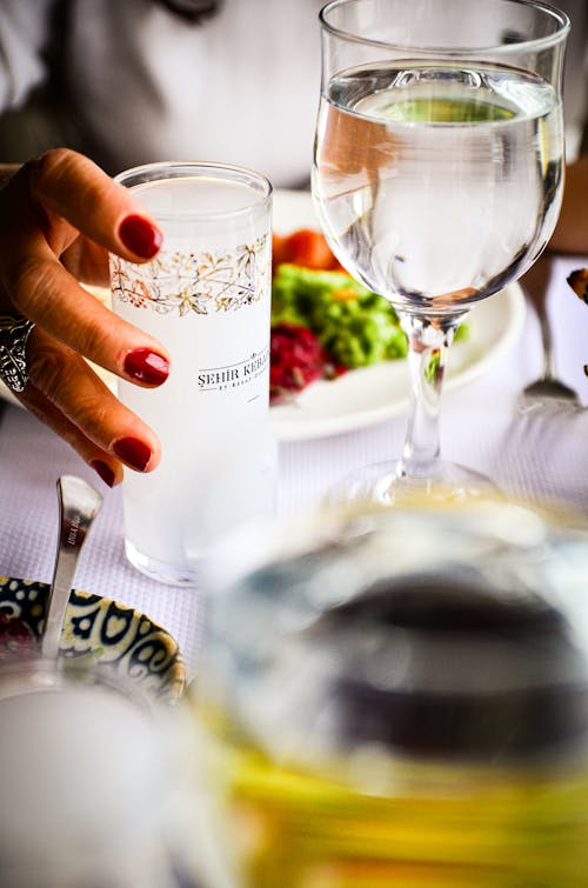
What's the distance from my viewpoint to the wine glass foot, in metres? 0.576 m
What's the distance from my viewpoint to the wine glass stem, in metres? 0.588 m
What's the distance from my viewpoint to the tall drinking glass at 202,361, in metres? 0.530 m
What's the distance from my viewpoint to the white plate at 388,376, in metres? 0.698 m
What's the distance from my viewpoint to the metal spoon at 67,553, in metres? 0.521 m
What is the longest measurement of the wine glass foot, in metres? 0.061 m
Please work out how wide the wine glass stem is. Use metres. 0.011 m
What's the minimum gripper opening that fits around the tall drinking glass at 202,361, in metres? 0.049 m
